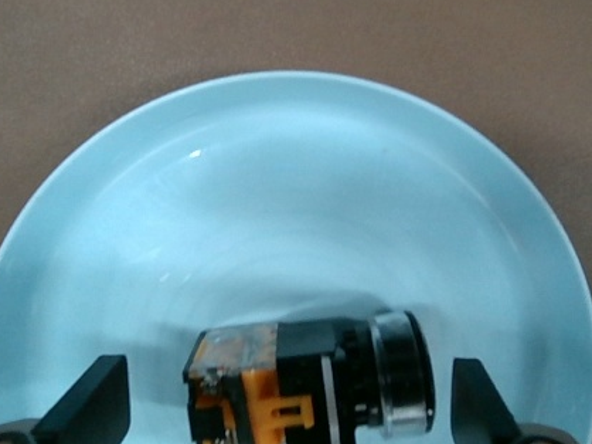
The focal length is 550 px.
**Question:** Tell me how far it is between the orange switch seen at (x=305, y=402) and the light blue plate seen at (x=278, y=175). Answer in mm.
**Answer:** 66 millimetres

**Question:** How much distance separates the camera from the orange switch seen at (x=305, y=402), in mm?
**Answer:** 151 millimetres

**Question:** What distance separates the light blue plate seen at (x=278, y=175) from the camera, in mm?
**Answer:** 171 millimetres

**Question:** Who's farther from the camera here, the spot at pixel (x=89, y=424) or the spot at pixel (x=201, y=44)?
**Answer:** the spot at pixel (x=201, y=44)

